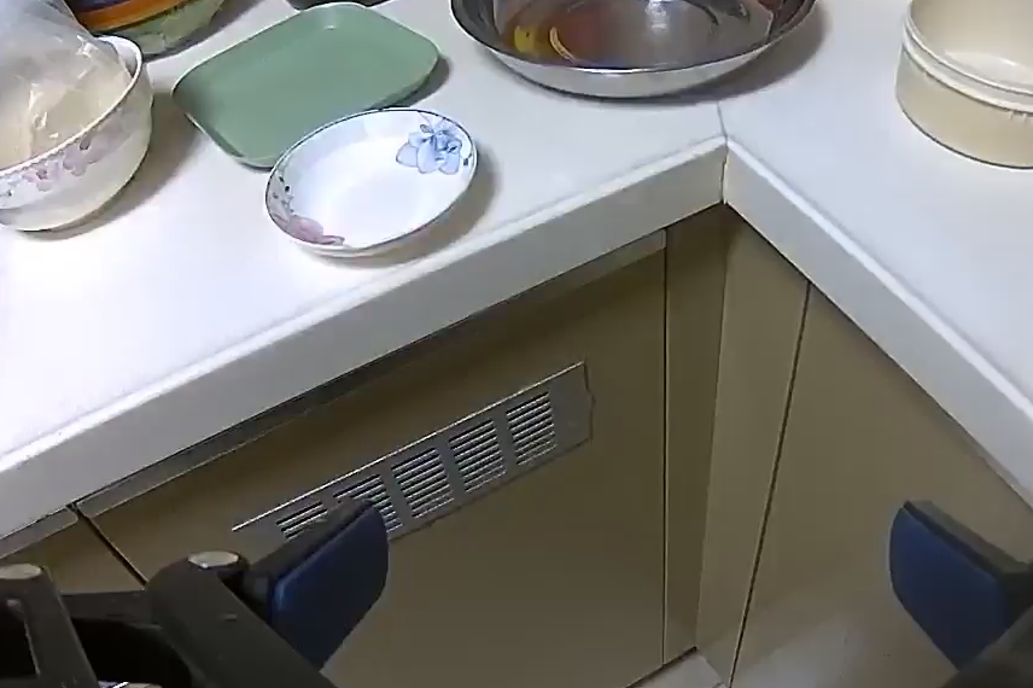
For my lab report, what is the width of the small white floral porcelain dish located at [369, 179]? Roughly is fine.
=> The small white floral porcelain dish located at [369, 179] is approximately 4 inches in width.
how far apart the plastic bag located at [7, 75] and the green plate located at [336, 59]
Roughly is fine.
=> The estimated distance from the green plate located at [336, 59] to the plastic bag located at [7, 75] is 8 inches.
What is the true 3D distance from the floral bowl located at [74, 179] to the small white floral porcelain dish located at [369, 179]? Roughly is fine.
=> A straight line from the floral bowl located at [74, 179] to the small white floral porcelain dish located at [369, 179] would be 6 inches long.
